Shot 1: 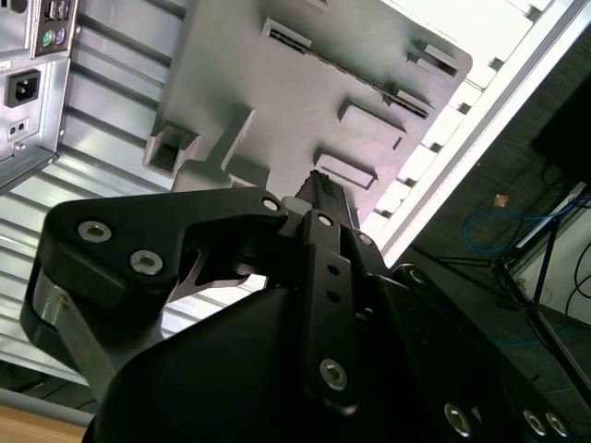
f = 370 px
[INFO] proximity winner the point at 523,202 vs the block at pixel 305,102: The block at pixel 305,102
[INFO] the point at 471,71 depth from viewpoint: 1.0 ft
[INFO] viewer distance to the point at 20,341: 1.6 ft
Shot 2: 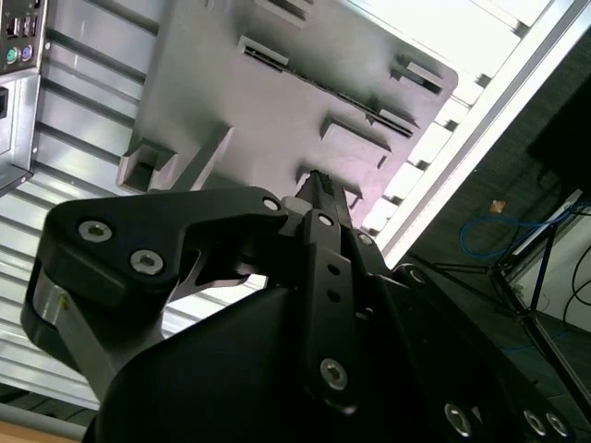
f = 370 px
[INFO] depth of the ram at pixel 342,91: 0.9 ft
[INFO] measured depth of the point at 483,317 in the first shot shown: 5.0 ft
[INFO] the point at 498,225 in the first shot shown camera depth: 4.3 ft
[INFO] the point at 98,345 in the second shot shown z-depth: 0.2 ft
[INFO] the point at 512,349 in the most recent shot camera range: 5.3 ft
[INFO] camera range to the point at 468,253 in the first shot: 4.5 ft
